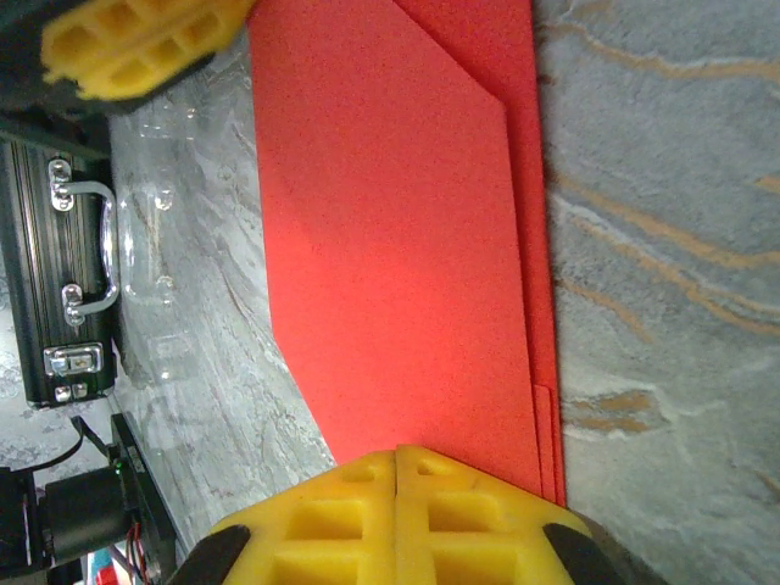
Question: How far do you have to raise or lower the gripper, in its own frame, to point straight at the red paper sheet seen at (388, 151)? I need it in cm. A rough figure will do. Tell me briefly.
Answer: You'd move 6 cm up.

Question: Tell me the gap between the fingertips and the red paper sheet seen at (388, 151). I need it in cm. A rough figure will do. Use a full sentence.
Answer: The red paper sheet seen at (388, 151) lies roughly 6 cm from the fingertips.

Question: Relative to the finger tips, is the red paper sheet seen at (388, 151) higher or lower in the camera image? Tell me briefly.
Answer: The red paper sheet seen at (388, 151) is higher in the camera image.

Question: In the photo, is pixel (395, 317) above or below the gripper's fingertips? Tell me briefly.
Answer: Pixel (395, 317) appears above the gripper's fingertips in the photo.

